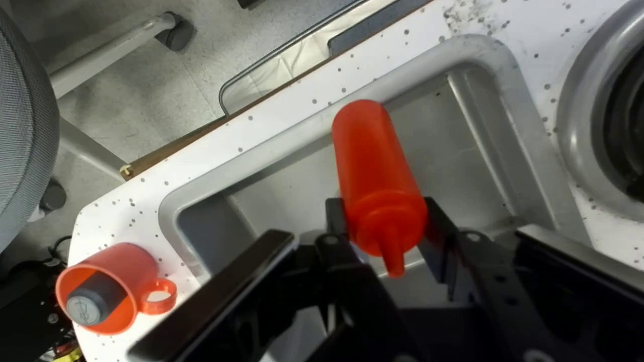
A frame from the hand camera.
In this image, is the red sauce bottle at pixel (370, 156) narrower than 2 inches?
Yes

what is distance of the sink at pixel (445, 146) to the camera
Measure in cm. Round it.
Estimated at 29 centimetres.

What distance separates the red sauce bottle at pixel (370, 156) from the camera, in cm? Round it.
17 centimetres.

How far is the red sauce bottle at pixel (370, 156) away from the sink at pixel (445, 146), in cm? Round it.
14 centimetres

